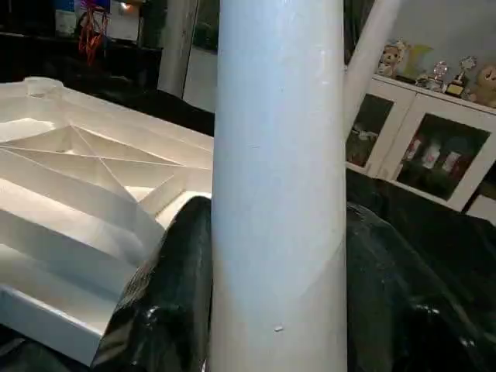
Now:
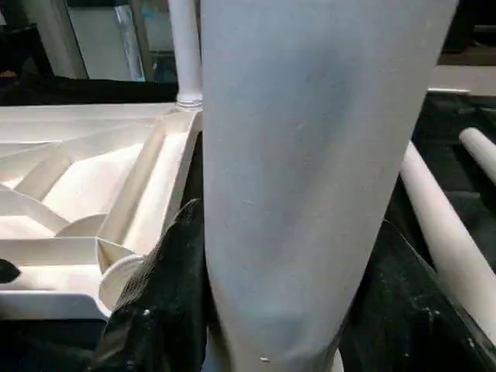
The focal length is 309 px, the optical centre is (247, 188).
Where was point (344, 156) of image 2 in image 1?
out of view
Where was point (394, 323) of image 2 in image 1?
on the gripper
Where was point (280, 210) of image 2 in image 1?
out of view
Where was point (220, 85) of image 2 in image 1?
moved
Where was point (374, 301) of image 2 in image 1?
on the gripper
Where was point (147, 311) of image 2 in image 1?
on the gripper
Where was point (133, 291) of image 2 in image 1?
on the gripper
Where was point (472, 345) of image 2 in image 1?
on the gripper
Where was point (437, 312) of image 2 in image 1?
on the gripper
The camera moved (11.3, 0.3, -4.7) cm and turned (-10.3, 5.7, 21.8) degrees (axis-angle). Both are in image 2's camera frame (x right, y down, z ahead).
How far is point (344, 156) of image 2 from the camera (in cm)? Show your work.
Match in image 1: out of view, so can't triangulate
Depth ~ 5.0 cm
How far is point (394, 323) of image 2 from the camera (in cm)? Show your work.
Match in image 1: it moves with the camera, so can't triangulate
Depth ~ 6.0 cm
